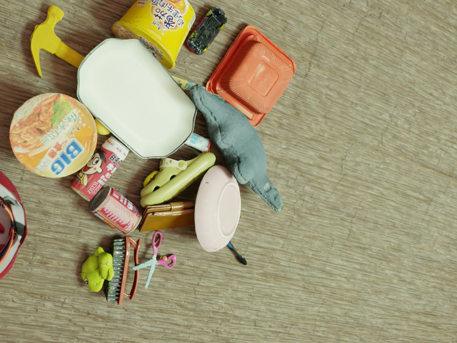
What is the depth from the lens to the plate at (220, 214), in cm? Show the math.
Edges: (215, 165), (215, 251)
Physical size across the view ≈ 19.0 cm
Size in the image = 251 - 165 = 86 px
Focal length ≈ 440 px
Depth = focal length * physical size / size in the image = 440 * 19.0 / 86 = 97.2 cm
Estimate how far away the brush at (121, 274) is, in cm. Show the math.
Edges: (130, 237), (117, 303)
Physical size across the view ≈ 14.8 cm
Size in the image = sqrt((130 - 117)^2 + (303 - 237)^2) = 67 px
Depth = focal length * physical size / size in the image = 440 * 14.8 / 67 = 97.2 cm
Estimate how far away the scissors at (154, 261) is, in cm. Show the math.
Edges: (158, 230), (145, 288)
Physical size across the view ≈ 13.3 cm
Size in the image = sqrt((158 - 145)^2 + (288 - 230)^2) = 59 px
Depth = focal length * physical size / size in the image = 440 * 13.3 / 59 = 99.2 cm
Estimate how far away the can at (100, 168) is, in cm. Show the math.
Edges: (121, 143), (78, 194)
Physical size across the view ≈ 13.7 cm
Size in the image = sqrt((121 - 78)^2 + (194 - 143)^2) = 67 px
Depth = focal length * physical size / size in the image = 440 * 13.7 / 67 = 90.0 cm
